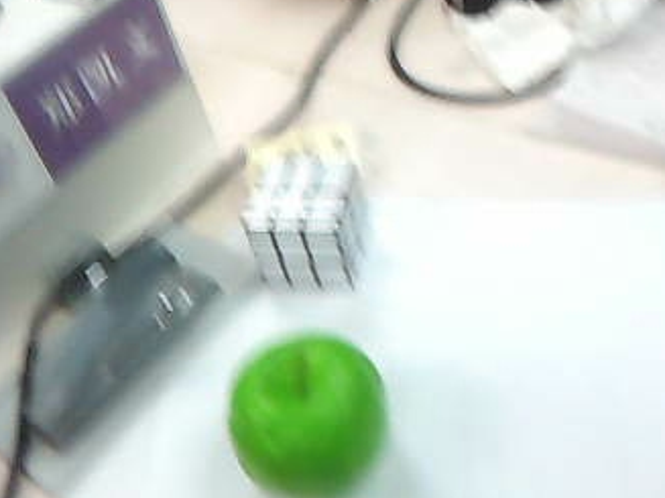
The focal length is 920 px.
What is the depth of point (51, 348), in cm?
54.6
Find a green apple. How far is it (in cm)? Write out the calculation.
Pixel: (308, 417)
Endpoints: (307, 336), (307, 496)
Size in pixels = 496 - 336 = 160 px
True size ≈ 7.4 cm
Distance = focal length · true size / size in pixels = 920 · 7.4 / 160 = 42.5 cm
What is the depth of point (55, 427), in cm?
50.8
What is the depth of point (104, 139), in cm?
58.6
